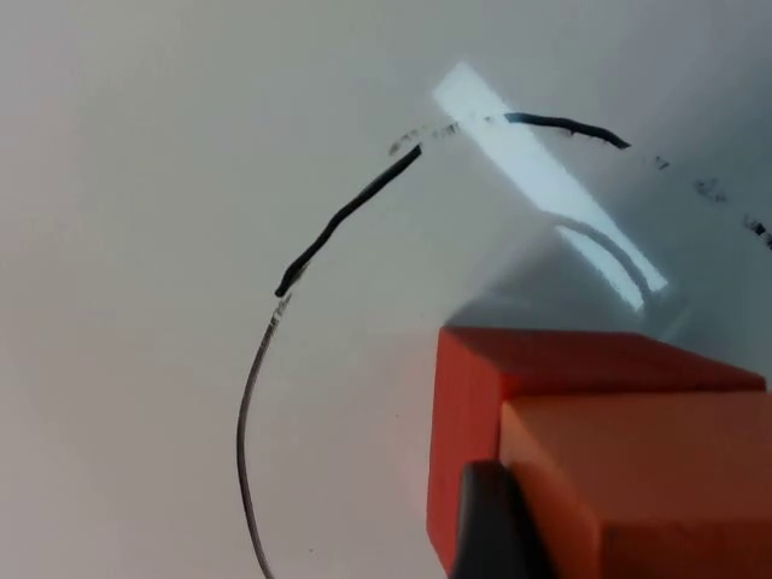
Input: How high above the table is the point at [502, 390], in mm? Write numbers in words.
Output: Fifty-six millimetres.
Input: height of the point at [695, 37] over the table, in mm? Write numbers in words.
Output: Zero millimetres.
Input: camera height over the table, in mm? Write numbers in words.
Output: One hundred seventy-three millimetres.
